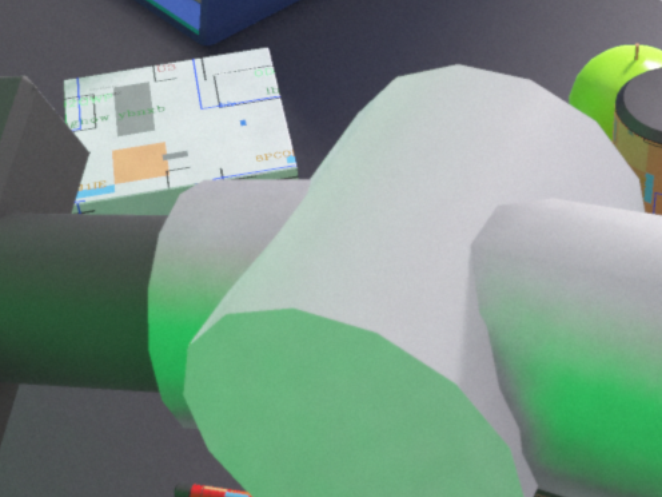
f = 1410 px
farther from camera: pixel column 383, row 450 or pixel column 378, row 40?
Pixel column 378, row 40.
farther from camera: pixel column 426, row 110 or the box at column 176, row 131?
The box at column 176, row 131.
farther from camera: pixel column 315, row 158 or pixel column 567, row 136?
Pixel column 315, row 158.
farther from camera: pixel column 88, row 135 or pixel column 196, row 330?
Pixel column 88, row 135.
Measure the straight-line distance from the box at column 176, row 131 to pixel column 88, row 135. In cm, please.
5.5 cm.
